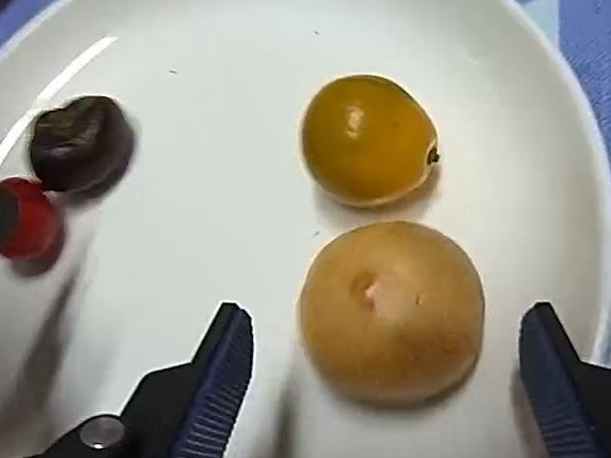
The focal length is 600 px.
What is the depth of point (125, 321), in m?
0.18
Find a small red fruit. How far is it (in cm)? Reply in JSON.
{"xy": [30, 219], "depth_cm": 17.8}
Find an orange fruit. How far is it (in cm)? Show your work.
Position in the image: (366, 139)
Endpoints: (320, 88), (413, 196)
Apparent size = √((413 - 320)² + (196 - 88)²) = 143 px
Actual size ≈ 3.9 cm
Depth = focal length · actual size / apparent size = 600 · 3.9 / 143 = 16.4 cm
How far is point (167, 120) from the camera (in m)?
0.22
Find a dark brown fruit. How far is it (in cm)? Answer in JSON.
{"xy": [82, 139], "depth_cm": 19.0}
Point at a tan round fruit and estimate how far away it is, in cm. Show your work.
Position in the image: (391, 313)
Endpoints: (297, 315), (485, 315)
Apparent size = 485 - 297 = 188 px
Actual size ≈ 4.4 cm
Depth = focal length · actual size / apparent size = 600 · 4.4 / 188 = 14.0 cm
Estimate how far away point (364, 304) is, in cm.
12.9
